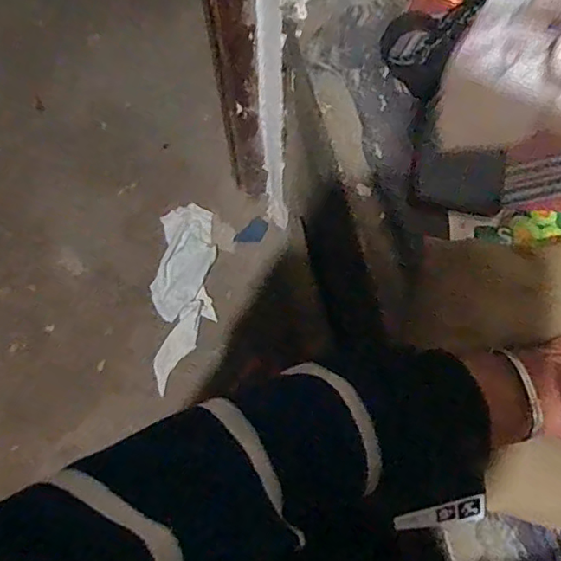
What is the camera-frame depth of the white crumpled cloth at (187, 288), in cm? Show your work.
Opposite edges: (167, 213), (163, 396)
Real span parallel to the image plane ~ 35.4 cm
Span in pixels = sqrt((167 - 163)**2 + (396 - 213)**2) = 183 px
Focal length ~ 530 px
Depth = focal length * real span / span in pixels = 530 * 35.4 / 183 = 102.5 cm
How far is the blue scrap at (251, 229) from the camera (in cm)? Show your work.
Opposite edges: (236, 242), (262, 217)
Real span parallel to the image plane ~ 7.2 cm
Span in pixels = sqrt((262 - 236)**2 + (242 - 217)**2) = 36 px
Depth = focal length * real span / span in pixels = 530 * 7.2 / 36 = 106.0 cm
